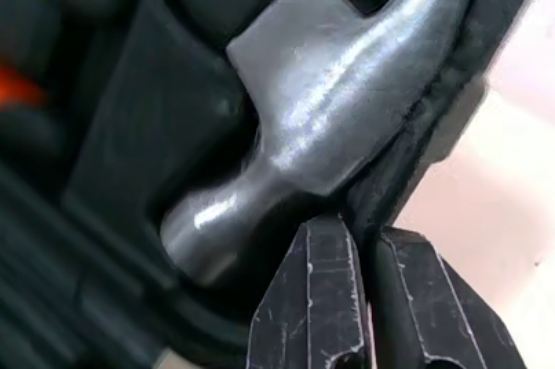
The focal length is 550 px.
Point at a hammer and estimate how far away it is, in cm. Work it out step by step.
Position in the image: (353, 87)
Opposite edges: (260, 14), (393, 134)
Size in the image = sqrt((393 - 260)^2 + (134 - 14)^2) = 179 px
Real size ≈ 3.4 cm
Depth = focal length * real size / size in the image = 550 * 3.4 / 179 = 10.4 cm
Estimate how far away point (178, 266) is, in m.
0.12
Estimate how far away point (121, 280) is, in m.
0.12
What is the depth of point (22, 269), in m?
0.13
